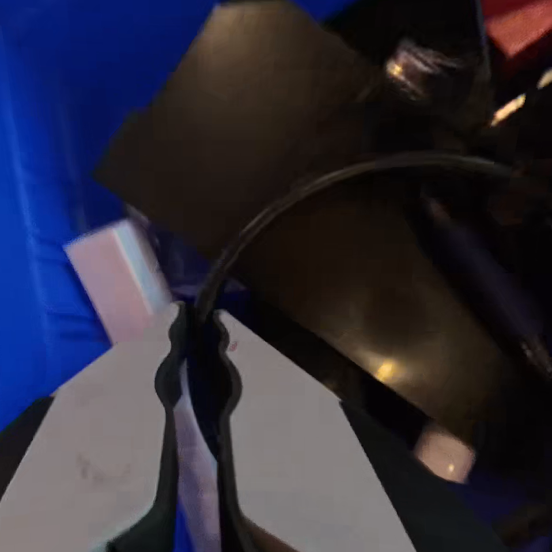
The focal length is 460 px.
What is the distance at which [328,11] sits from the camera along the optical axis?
168mm

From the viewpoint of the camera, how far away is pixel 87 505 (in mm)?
64

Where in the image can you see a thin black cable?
[353, 173]

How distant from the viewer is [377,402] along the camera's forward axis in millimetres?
154

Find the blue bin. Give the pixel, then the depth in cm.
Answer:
(18, 137), 13.8 cm

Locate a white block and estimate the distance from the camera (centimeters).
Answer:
[120, 275], 14.1 centimeters

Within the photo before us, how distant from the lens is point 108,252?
0.140 metres

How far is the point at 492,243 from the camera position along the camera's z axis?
150mm

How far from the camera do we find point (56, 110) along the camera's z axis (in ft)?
0.528

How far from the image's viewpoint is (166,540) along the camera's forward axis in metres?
0.069
